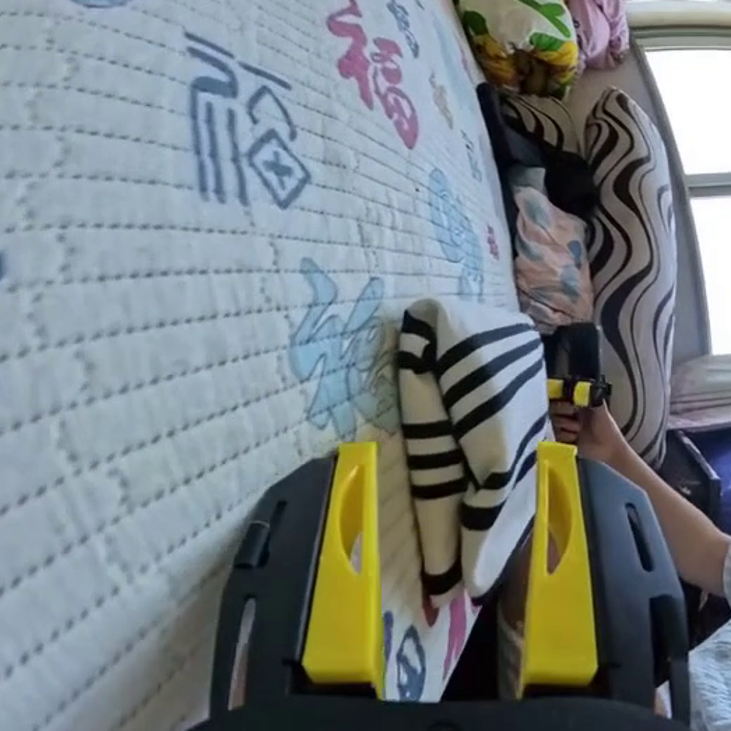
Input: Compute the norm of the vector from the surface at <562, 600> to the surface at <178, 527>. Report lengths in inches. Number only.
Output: 3.6
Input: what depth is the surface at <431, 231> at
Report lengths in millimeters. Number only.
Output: 266
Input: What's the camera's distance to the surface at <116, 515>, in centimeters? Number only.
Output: 7.7
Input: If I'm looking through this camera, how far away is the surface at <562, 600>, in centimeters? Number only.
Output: 5.9
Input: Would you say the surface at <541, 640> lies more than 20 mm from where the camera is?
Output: Yep
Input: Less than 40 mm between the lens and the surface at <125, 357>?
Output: Nope
